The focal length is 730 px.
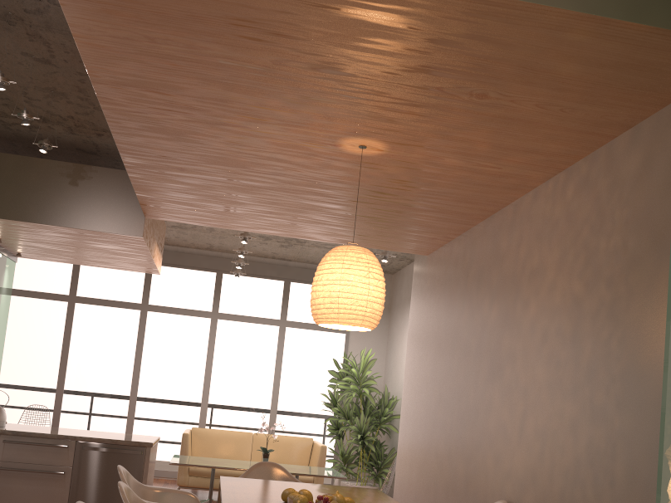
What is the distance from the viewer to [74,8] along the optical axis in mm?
3031

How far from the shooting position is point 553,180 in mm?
4387

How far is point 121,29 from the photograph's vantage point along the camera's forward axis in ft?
10.4

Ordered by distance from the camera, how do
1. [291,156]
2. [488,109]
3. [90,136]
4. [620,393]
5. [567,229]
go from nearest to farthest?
[620,393]
[488,109]
[567,229]
[291,156]
[90,136]

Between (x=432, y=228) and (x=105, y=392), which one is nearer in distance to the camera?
(x=432, y=228)

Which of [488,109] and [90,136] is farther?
[90,136]

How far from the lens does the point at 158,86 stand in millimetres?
3698

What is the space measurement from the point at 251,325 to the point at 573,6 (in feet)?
28.6

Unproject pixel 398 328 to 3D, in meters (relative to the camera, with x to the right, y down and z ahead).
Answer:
(0.91, 1.12, 10.62)

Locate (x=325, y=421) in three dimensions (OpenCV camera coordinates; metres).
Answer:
(-0.13, 2.34, 9.92)

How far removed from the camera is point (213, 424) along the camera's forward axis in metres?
10.5

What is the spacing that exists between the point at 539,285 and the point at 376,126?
1375 millimetres

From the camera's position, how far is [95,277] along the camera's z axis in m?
10.7

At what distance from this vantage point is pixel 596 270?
12.1 feet

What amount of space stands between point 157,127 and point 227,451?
6011 mm

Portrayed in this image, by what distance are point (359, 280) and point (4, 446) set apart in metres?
3.25

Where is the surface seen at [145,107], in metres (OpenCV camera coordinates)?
(-1.00, -0.75, 3.98)

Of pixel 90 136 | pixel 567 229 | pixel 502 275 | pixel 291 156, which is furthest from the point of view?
pixel 90 136

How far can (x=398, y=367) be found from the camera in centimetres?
1030

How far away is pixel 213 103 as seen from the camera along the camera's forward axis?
3831 mm

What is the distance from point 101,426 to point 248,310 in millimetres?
2691

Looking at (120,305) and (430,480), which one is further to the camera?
(120,305)

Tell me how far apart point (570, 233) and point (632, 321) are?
0.86 m
